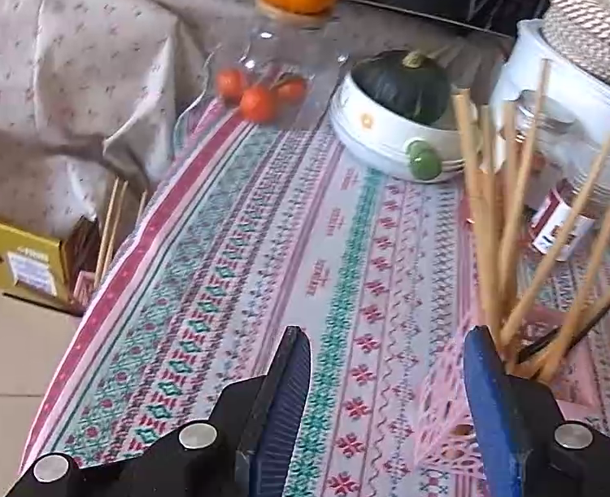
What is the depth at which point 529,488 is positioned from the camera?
6.8 cm

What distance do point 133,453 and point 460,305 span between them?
0.286 metres

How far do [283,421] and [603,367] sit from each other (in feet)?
1.336

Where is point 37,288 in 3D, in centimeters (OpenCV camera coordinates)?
(-38.0, 6.0, 63.6)

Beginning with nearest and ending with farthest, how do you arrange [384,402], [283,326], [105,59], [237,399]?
1. [237,399]
2. [384,402]
3. [283,326]
4. [105,59]

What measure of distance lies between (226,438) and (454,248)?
417 mm

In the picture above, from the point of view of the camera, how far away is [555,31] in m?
0.440

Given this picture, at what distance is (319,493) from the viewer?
27.1 cm

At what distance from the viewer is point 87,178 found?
2.114 ft

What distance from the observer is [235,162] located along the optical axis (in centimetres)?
47.9

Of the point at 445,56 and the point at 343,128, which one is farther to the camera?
the point at 445,56

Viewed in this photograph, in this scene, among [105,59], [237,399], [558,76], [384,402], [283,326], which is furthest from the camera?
[105,59]

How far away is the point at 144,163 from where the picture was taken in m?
0.681

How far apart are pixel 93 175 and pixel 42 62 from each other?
182mm

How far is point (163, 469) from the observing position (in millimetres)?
74

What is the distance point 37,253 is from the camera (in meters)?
0.597

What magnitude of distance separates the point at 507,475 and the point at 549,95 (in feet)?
1.575

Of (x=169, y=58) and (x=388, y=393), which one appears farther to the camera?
(x=169, y=58)

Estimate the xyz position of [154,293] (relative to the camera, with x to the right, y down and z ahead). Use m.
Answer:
(-0.109, 0.033, 0.350)

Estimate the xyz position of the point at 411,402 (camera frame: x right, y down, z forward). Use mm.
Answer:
(71, 108, 332)

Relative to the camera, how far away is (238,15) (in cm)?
56.6

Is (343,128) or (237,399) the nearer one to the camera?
(237,399)

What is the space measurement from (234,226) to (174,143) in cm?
26.2
